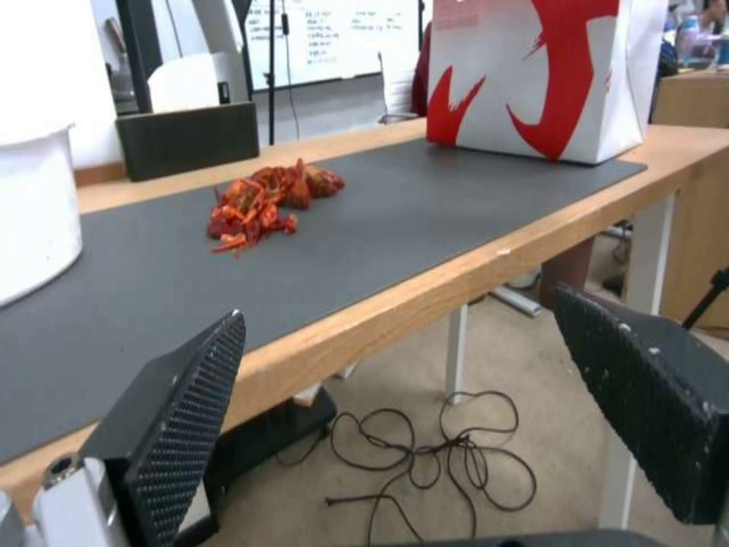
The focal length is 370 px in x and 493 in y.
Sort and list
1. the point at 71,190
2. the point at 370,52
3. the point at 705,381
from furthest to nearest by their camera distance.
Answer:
the point at 370,52, the point at 71,190, the point at 705,381

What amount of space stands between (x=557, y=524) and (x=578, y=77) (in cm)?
92.1

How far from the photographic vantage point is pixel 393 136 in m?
0.793

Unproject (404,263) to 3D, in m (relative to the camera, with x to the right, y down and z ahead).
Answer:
(0.030, -0.007, 0.282)

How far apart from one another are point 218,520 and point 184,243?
90.8cm

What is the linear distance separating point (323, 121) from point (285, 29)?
713 mm

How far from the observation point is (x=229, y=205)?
15.26 inches

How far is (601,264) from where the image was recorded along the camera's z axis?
2260 millimetres

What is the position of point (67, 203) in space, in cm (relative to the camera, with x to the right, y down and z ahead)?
(-25.2, -4.6, 30.9)

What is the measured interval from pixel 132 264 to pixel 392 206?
24.9cm

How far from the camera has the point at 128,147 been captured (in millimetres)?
593

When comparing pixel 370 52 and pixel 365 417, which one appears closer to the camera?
pixel 365 417

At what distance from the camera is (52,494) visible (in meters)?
0.060

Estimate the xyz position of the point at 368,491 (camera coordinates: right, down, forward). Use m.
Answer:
(0.012, 0.476, 1.078)

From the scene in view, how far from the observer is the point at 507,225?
1.068ft

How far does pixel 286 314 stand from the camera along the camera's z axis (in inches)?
9.20

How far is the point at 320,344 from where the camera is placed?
0.212 m

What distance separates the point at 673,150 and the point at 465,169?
289 millimetres

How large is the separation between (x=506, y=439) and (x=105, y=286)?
1.240 meters

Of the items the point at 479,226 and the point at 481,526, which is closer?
the point at 479,226

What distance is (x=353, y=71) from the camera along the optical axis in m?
2.911

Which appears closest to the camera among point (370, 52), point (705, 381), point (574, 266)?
point (705, 381)

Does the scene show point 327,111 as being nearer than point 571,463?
No
